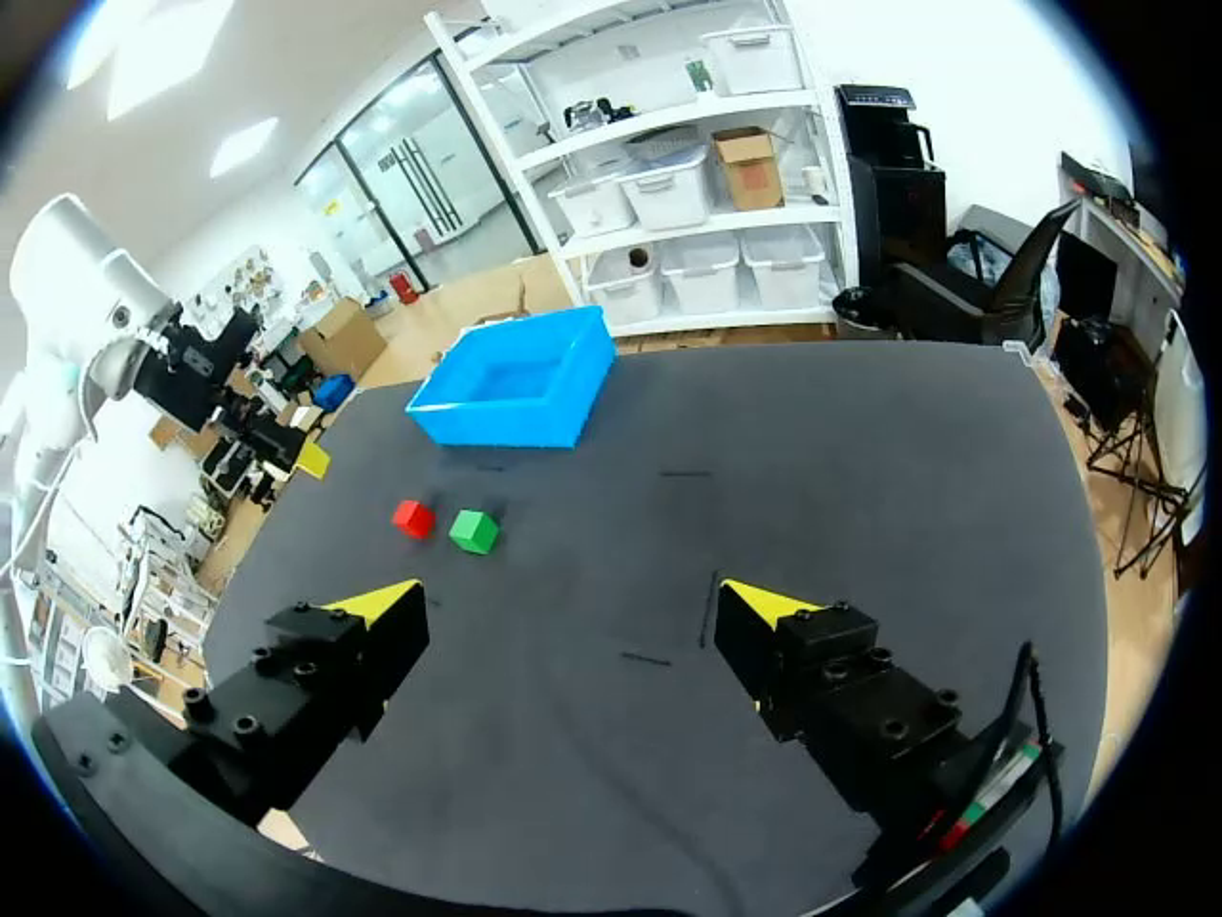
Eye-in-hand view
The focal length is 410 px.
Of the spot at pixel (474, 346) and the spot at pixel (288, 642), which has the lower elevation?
The spot at pixel (474, 346) is lower.

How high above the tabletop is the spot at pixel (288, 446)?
Its height is 19.0cm.

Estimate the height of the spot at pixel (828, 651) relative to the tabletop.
Its height is 19.1cm.

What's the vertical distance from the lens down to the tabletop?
The camera is at 27.6cm.

